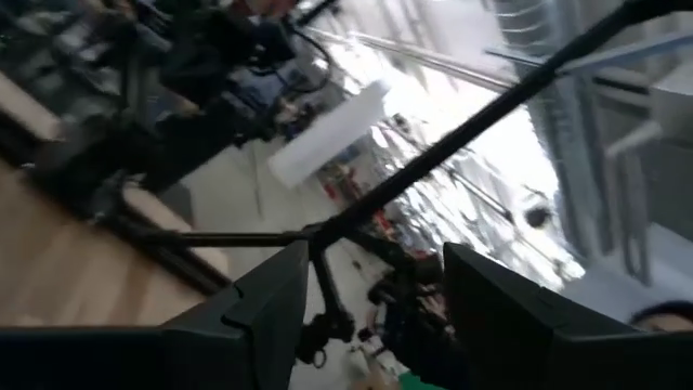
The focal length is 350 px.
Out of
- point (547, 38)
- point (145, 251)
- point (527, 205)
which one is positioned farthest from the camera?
point (527, 205)

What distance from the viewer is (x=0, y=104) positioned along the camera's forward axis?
516 millimetres

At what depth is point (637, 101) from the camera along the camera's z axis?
2.426m

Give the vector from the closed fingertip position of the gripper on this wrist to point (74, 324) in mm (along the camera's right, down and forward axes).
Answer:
(-340, 133, 306)

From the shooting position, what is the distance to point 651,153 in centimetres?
257.4

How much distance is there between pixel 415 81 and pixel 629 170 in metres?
2.708

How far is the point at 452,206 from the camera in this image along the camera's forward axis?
4.825 m

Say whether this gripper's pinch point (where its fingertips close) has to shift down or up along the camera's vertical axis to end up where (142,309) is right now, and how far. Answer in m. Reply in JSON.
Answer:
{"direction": "down", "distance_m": 0.148}

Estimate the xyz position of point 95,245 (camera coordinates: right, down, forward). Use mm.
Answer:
(-381, 72, 522)

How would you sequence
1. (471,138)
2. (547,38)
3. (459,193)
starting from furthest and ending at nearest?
(459,193)
(547,38)
(471,138)

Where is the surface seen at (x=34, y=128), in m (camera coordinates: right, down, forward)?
(-0.495, -0.109, 0.544)

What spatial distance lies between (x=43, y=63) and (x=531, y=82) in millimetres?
2440

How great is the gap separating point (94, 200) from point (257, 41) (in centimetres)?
35.5

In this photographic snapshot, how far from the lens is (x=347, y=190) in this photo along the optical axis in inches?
196.27

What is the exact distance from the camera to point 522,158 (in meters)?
3.889

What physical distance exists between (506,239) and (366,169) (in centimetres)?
203.7

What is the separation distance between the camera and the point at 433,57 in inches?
167.64

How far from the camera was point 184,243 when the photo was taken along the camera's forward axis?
61.9cm

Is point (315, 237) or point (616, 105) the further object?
point (616, 105)

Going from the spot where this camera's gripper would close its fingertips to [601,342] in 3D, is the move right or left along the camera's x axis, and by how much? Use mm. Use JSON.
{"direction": "right", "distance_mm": 24}

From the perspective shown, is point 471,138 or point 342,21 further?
point 342,21

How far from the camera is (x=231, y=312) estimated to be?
0.063 m

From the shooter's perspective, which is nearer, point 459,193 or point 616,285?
point 616,285

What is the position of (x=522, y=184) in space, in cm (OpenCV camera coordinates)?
(205.8, -15.5, 415.1)

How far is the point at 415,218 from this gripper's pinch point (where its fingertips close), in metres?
4.930

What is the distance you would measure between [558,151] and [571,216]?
90.8 centimetres

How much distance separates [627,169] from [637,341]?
11.468 feet
